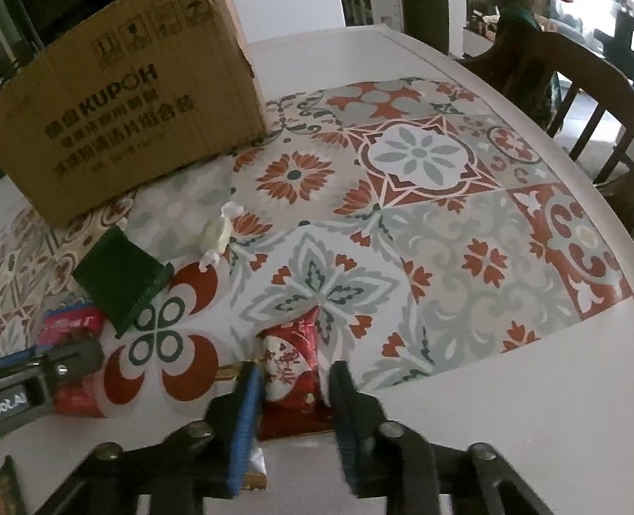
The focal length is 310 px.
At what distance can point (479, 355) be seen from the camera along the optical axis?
12.4 cm

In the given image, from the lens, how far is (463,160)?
20.0 cm

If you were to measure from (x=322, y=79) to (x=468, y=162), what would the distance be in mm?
198

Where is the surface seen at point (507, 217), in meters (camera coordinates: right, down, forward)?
(0.117, -0.027, 0.166)

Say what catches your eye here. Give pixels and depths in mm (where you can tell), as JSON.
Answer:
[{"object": "wooden chair", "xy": [594, 103]}, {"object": "table", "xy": [517, 417], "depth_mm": 103}, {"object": "patterned mat", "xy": [441, 221], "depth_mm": 171}, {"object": "small red-and-white candy packet", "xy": [292, 363], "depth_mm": 113}]

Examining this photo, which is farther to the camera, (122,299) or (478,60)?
(478,60)

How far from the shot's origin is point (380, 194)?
189 millimetres

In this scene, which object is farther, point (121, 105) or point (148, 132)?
point (148, 132)

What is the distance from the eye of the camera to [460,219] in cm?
17.0

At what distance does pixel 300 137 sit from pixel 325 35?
354 millimetres

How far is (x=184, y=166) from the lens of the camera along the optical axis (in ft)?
0.802

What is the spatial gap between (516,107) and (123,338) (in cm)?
37.8

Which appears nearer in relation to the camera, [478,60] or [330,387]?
[330,387]

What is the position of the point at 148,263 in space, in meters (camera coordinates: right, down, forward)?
(-0.102, 0.002, 0.171)

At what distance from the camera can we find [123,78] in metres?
0.159

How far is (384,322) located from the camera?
0.140 m

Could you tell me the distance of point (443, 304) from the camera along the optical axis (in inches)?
5.56

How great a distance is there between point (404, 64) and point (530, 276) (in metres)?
0.303
